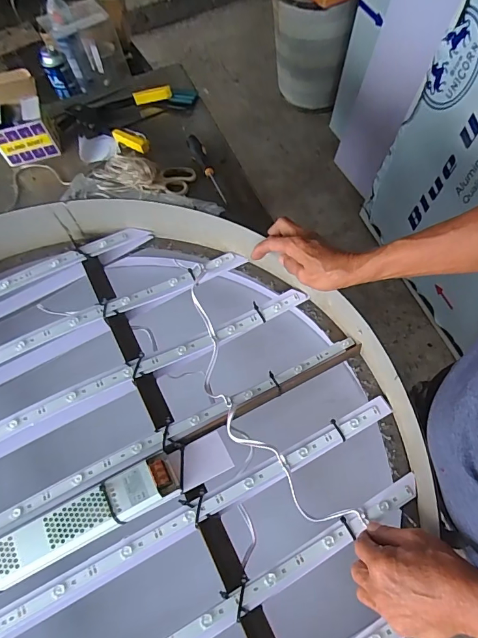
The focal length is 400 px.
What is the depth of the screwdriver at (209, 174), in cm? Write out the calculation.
Edges: (190, 134), (225, 206)
Physical size across the line of sight ≈ 16.5 cm
Size in pixels = √((225 − 190)² + (206 − 134)²) = 80 px
Distance = focal length × physical size / size in pixels = 400 × 16.5 / 80 = 82.5 cm
